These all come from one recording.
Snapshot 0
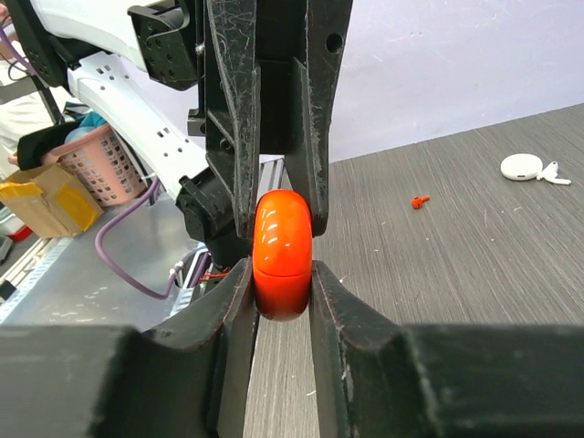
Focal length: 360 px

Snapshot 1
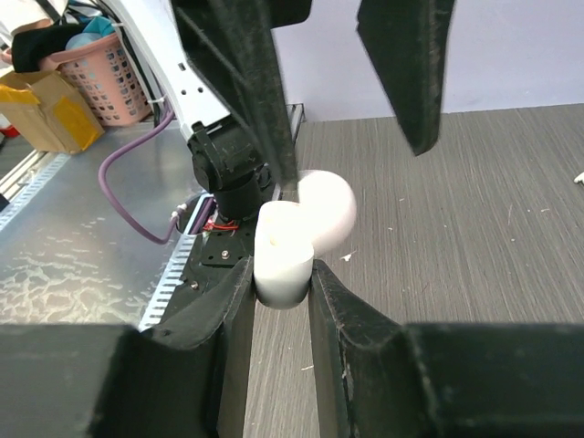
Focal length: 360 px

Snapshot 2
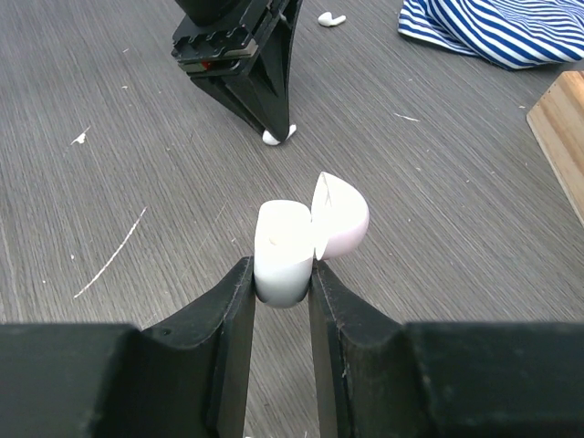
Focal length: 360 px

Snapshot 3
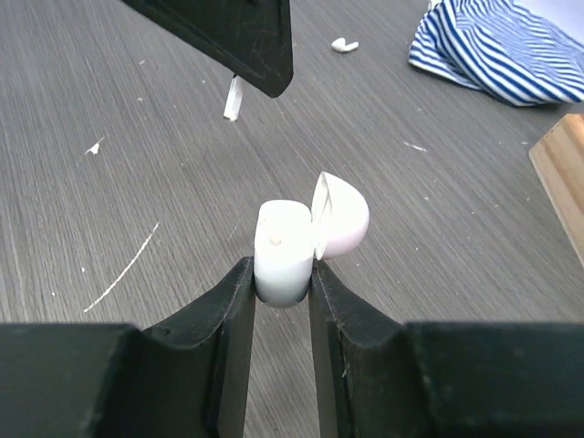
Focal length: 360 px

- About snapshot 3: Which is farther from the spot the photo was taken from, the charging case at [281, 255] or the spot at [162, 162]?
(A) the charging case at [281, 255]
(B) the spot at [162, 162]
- B
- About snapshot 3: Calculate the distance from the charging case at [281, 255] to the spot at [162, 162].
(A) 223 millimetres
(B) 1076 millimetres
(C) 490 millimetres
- A
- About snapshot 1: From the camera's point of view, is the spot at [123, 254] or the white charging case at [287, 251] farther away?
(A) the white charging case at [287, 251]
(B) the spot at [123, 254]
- B
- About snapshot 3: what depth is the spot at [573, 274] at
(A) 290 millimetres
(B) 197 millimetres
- A
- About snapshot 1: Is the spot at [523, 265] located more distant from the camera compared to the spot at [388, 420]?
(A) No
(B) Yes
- B
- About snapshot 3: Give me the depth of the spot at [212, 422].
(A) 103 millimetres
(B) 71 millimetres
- B
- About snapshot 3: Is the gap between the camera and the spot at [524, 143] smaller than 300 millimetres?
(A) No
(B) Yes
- A
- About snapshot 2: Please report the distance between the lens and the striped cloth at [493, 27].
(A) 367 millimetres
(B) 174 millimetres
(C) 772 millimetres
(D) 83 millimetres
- A
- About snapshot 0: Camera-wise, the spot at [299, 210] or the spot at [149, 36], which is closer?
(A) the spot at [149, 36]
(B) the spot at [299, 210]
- B
